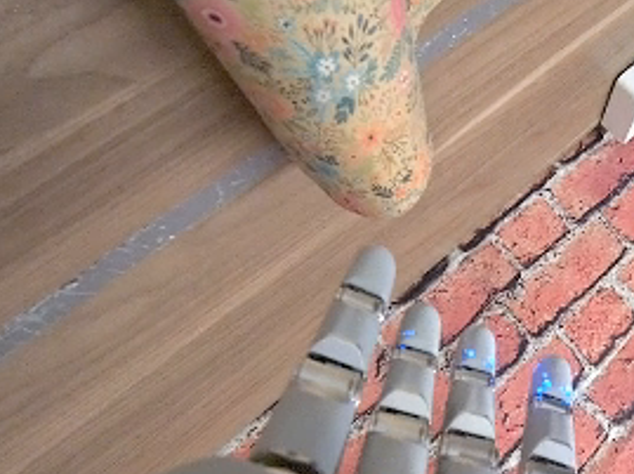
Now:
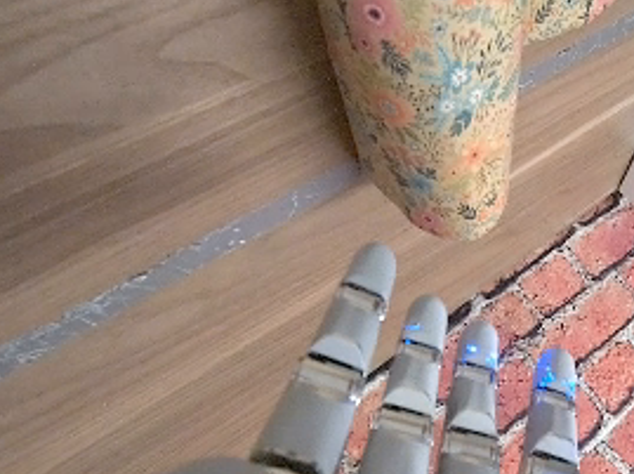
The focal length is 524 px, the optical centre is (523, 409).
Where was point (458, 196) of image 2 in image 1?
[367, 178]
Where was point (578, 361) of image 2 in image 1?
[558, 312]
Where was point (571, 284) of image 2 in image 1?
[552, 229]
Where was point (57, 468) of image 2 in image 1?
[38, 460]
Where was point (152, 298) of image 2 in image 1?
[89, 301]
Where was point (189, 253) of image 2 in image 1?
[117, 255]
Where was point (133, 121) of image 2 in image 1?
[19, 142]
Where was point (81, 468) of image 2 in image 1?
[62, 457]
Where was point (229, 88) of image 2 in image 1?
[115, 94]
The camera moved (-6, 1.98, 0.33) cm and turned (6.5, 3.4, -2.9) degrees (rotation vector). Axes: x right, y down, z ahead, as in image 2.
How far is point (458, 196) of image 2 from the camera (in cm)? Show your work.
In image 1: (367, 178)
Lens distortion: small, but non-square pixels can throw off triangulation
Estimated depth ≈ 28.1 cm
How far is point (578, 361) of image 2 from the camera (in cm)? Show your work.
In image 1: (558, 312)
Lens distortion: small, but non-square pixels can throw off triangulation
Estimated depth ≈ 65.2 cm
